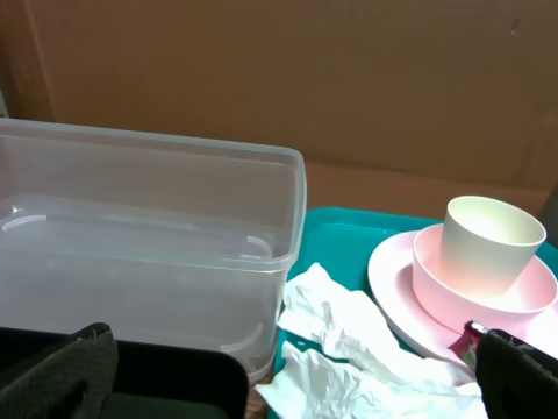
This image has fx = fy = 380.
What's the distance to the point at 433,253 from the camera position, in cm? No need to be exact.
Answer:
33 centimeters.
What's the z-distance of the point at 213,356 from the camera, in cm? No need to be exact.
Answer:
23 centimeters.
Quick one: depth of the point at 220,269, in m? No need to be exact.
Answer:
0.23 meters.
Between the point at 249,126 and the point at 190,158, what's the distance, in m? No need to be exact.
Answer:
0.26 meters.
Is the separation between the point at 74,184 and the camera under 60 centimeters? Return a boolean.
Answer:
True
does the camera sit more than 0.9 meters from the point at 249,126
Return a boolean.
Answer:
False
